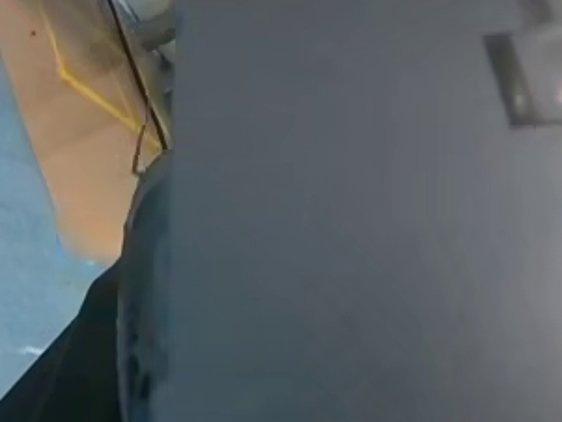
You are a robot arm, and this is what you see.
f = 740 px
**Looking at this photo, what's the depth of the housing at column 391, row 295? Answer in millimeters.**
61 mm.

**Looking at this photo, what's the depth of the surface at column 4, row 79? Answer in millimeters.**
460 mm.

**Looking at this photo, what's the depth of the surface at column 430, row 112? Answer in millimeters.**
65 mm.

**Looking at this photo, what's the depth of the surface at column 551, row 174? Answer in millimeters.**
62 mm.

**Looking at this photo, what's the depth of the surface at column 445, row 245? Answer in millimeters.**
62 mm.

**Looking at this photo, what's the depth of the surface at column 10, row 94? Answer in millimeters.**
455 mm.

